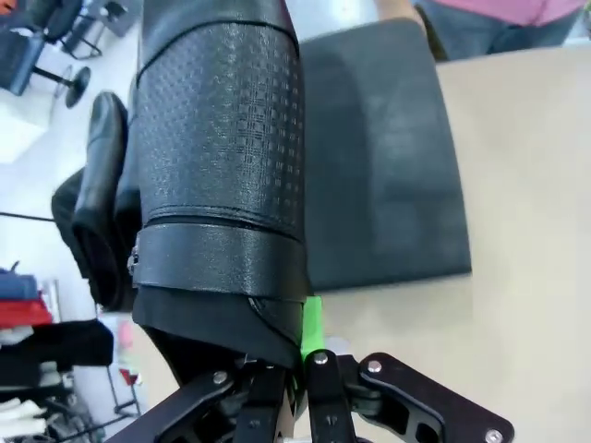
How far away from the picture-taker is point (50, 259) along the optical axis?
205.5cm

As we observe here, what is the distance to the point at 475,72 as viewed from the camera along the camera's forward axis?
34.7cm

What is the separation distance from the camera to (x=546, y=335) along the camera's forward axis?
0.299 meters

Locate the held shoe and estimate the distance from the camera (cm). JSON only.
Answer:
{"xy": [222, 167], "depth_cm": 10.8}

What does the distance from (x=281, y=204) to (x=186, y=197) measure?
0.032 metres

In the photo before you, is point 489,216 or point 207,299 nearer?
point 207,299

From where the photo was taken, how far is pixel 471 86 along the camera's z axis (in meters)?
0.349

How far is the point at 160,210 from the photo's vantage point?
0.365 feet

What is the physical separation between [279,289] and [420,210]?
222mm

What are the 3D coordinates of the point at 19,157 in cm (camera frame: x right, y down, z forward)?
(-270.7, -68.1, 242.2)

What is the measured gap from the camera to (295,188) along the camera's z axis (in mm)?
120

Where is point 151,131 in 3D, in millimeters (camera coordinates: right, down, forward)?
(-56, -37, 118)

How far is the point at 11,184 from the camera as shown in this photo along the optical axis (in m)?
2.452

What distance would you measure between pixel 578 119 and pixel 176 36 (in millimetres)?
444

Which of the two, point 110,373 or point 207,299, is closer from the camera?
point 207,299

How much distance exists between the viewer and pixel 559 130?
1.009 ft

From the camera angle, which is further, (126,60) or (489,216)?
(126,60)

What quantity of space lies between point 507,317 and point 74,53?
3308 millimetres
